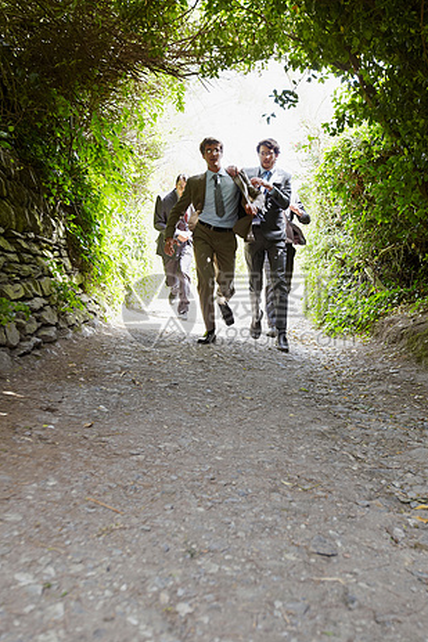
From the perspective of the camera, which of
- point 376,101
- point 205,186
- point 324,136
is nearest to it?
point 376,101

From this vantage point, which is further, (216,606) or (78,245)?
(78,245)

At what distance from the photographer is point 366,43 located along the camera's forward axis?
13.3ft

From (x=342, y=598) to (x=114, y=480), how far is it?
4.02 ft

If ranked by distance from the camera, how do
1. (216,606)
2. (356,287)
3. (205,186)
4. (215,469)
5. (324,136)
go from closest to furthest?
(216,606) < (215,469) < (205,186) < (356,287) < (324,136)

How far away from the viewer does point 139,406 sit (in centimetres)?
372

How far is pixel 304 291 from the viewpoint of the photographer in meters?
9.92

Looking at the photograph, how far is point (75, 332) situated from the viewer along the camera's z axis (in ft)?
18.5

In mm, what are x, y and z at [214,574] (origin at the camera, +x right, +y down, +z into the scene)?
(2, 876, 1767)

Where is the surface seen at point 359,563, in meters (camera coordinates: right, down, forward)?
(0.53, 0.89, 1.84)

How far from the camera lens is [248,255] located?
6.35m

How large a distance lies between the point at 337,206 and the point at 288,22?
3.55m

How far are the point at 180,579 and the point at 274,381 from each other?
2.94 metres

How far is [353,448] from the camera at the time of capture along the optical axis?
2999 mm

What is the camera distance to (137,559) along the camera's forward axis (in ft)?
6.04

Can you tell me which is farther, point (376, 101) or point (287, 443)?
point (376, 101)

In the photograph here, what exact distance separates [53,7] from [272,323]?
4.22 m

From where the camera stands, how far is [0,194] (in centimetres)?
466

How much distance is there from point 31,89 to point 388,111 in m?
3.38

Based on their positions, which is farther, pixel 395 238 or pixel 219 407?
pixel 395 238

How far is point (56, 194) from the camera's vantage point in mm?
5758

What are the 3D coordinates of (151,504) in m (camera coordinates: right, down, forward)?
(-0.27, 0.81, 2.26)

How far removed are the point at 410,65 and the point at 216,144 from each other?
2.43m
